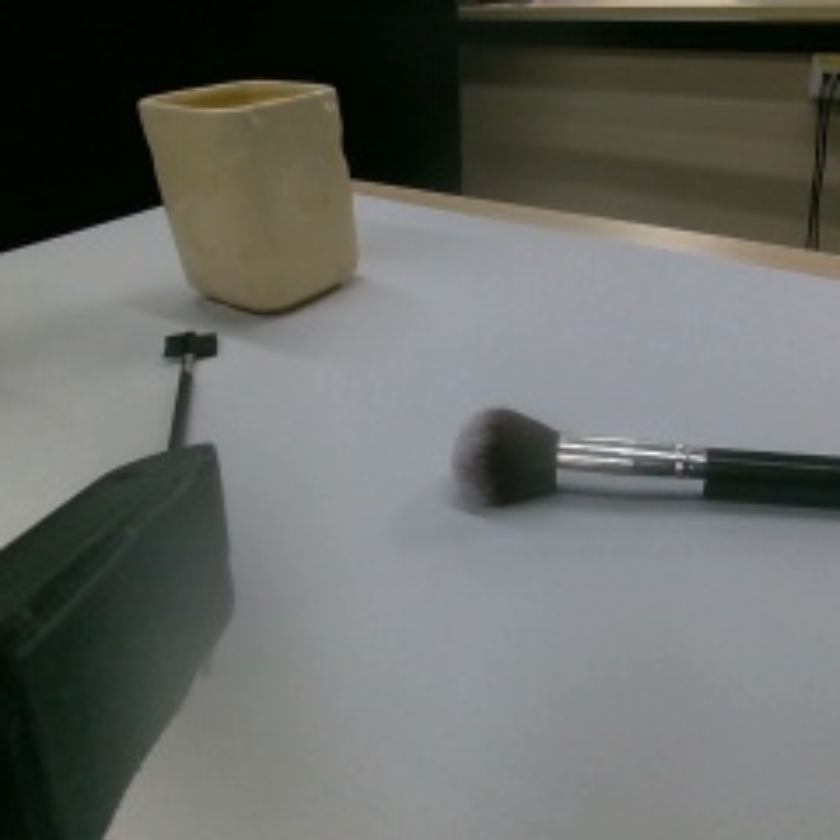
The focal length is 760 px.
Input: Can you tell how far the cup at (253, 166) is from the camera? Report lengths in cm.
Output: Around 37.4 cm.
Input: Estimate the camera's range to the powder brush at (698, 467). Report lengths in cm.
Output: Around 25.6 cm.
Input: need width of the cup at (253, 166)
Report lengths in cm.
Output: Around 10.0 cm.
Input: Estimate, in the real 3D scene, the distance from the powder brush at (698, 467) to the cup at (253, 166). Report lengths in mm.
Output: Around 266 mm.
